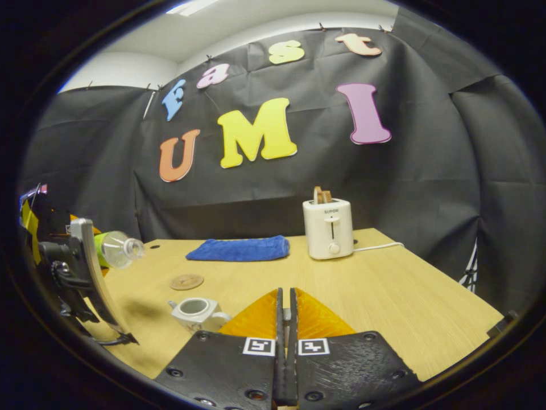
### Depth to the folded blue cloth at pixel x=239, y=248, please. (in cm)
57.4 centimeters.

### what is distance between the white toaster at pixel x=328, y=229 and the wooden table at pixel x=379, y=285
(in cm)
20.9 centimeters.

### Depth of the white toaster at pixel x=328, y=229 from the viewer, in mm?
452 millimeters.

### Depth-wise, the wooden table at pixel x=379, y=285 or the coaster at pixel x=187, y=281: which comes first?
The wooden table.

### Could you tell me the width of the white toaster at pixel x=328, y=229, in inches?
4.9 inches.

